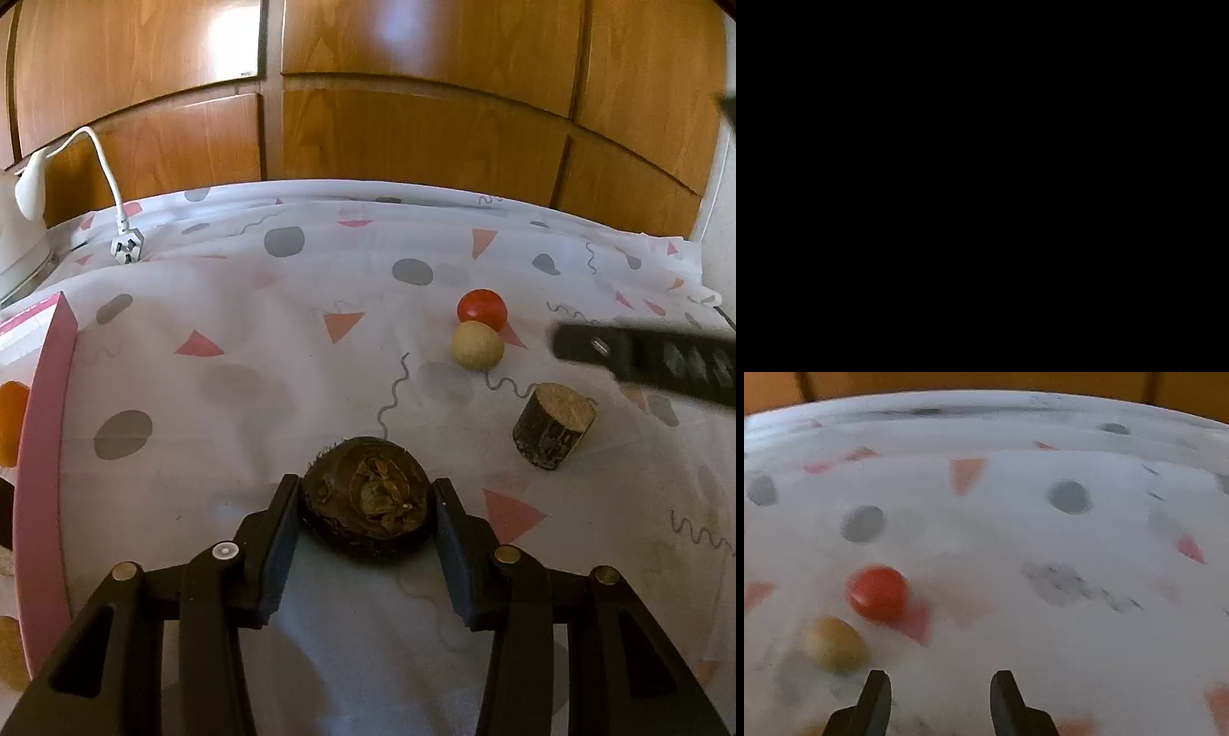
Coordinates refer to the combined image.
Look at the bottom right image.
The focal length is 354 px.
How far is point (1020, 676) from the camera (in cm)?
15.3
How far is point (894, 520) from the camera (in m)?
0.228
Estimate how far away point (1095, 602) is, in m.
0.175
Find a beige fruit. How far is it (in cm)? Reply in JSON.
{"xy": [834, 644], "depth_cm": 15.6}
